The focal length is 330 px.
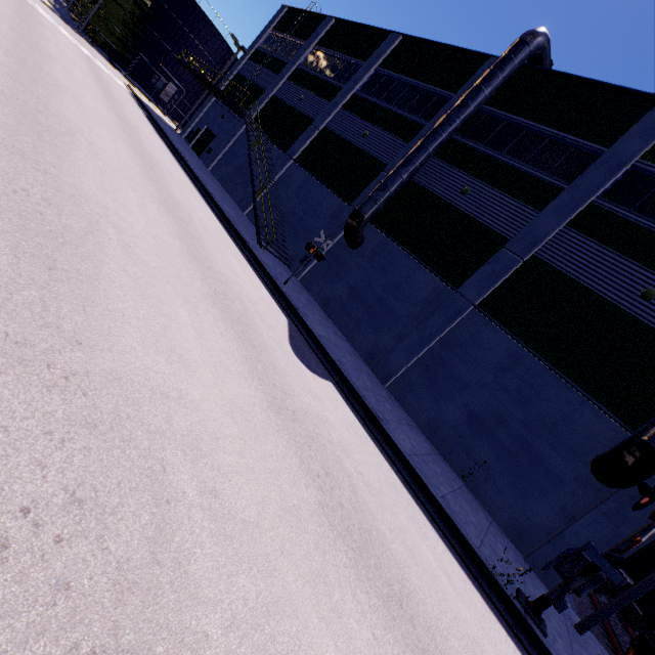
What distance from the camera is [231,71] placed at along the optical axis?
30.7 meters

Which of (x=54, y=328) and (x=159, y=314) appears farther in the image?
(x=159, y=314)

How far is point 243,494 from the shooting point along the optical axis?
12.1 feet

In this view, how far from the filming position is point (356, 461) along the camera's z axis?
676 cm

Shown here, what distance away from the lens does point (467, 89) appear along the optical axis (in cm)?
1661

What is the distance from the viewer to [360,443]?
7.68m

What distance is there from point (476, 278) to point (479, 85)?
9.02 m

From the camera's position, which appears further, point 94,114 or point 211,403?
point 94,114

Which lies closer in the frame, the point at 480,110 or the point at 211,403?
the point at 211,403

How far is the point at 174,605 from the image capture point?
94.1 inches

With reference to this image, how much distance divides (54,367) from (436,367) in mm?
12454

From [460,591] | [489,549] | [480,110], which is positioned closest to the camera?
[460,591]

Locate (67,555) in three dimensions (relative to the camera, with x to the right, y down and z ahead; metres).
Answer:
(-1.70, 1.49, 2.14)

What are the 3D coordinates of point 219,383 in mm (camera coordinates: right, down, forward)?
(-1661, 858, 5039)

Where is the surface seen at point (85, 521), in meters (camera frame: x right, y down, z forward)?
(-1.75, 1.40, 2.36)

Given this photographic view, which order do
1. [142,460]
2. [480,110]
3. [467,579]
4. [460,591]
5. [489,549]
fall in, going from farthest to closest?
[480,110] → [489,549] → [467,579] → [460,591] → [142,460]

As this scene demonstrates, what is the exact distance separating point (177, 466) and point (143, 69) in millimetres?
55788

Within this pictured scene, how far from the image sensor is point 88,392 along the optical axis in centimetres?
317

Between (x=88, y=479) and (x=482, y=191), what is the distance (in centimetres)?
1668

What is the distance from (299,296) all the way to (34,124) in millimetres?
9713

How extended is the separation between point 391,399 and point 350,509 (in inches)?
322

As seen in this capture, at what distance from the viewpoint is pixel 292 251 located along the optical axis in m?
19.5

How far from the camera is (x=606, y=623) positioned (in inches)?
461
